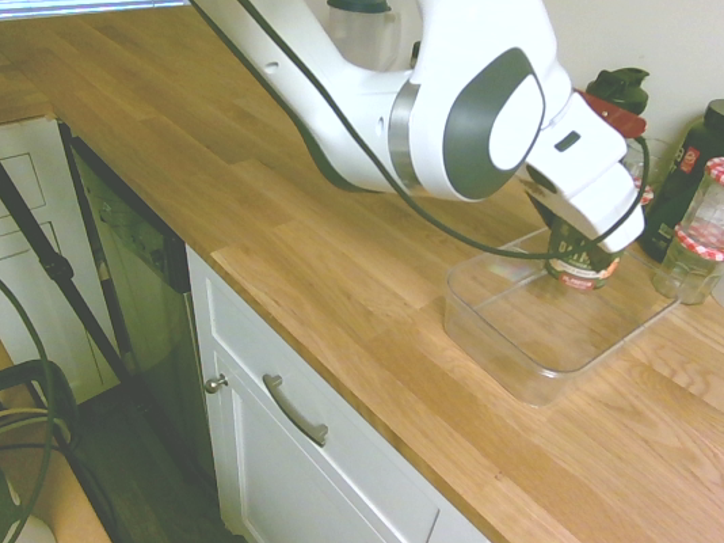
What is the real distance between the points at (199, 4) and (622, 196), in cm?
33.9
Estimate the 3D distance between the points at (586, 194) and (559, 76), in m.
0.095
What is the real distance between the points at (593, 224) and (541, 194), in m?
0.095
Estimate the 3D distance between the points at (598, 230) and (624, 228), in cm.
2.3
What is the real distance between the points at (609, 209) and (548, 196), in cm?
8.4
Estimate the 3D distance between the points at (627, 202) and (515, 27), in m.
0.169
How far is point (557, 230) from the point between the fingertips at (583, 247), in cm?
3.5
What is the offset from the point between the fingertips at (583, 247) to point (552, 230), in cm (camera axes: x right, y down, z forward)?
-2.9, -2.0, 1.6
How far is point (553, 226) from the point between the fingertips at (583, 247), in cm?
4.0
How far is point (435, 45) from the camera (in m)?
0.357
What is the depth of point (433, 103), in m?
0.346
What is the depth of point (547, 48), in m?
0.386
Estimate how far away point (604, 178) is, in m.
0.422
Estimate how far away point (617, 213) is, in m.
0.428
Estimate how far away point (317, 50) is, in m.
0.385
